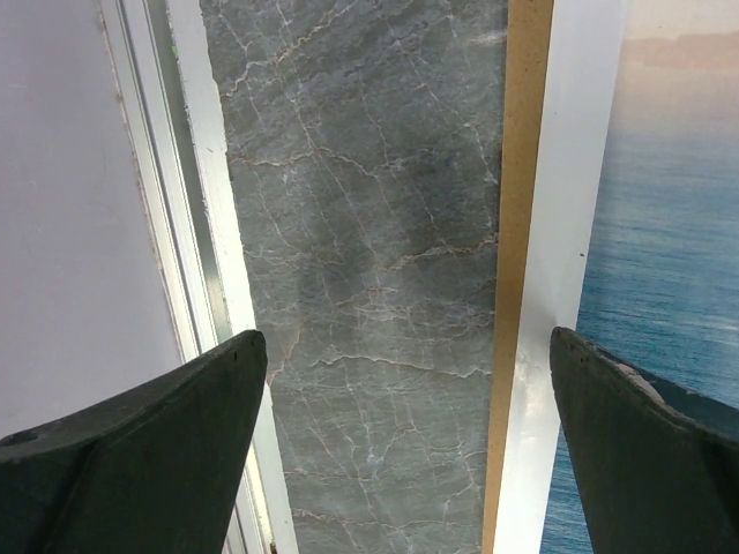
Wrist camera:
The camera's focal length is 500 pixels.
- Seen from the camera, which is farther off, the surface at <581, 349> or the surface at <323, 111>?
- the surface at <323, 111>
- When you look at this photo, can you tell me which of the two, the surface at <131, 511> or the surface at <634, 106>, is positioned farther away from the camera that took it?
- the surface at <634, 106>
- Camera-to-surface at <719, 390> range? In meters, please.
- 0.136 metres
